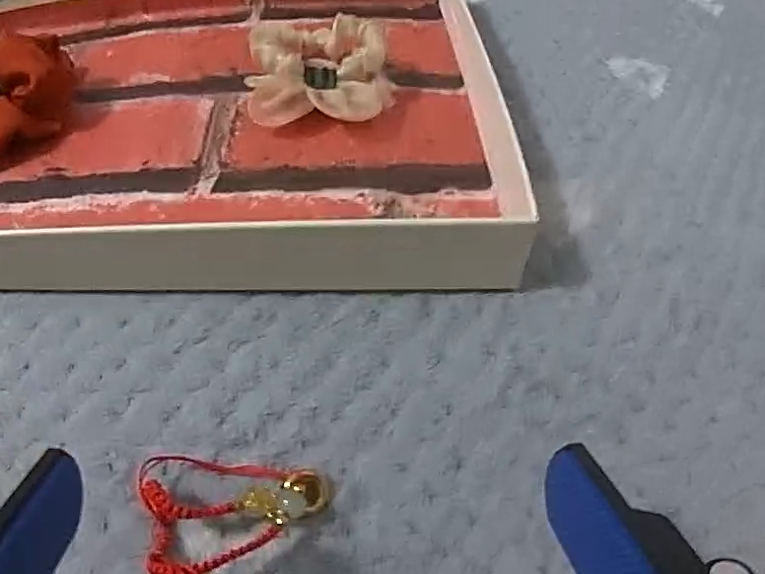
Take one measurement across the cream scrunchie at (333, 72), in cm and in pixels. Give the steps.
True size ≈ 5.6 cm
Opposite edges: (263, 73), (383, 66)
Apparent size = √((383 − 263)² + (73 − 66)²) = 120 px
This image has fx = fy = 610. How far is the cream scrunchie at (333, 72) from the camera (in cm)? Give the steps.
Distance = focal length × true size / apparent size = 610 × 5.6 / 120 = 28.5 cm
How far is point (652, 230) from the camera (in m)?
0.219
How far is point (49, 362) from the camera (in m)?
0.199
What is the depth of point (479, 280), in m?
0.203
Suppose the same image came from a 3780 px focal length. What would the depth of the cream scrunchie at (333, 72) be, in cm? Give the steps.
Distance = focal length × true size / apparent size = 3780 × 5.6 / 120 = 176.4 cm
